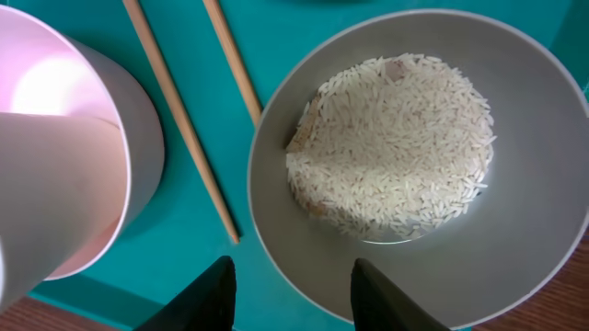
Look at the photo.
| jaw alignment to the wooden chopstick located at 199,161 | 5.1 cm to the left / 0.5 cm up. |
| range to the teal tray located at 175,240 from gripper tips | 11.1 cm. |
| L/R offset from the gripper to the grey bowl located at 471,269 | 7.5 cm to the right. |
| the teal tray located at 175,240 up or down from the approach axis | Down. |
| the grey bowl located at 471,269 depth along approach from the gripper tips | 2.3 cm. |
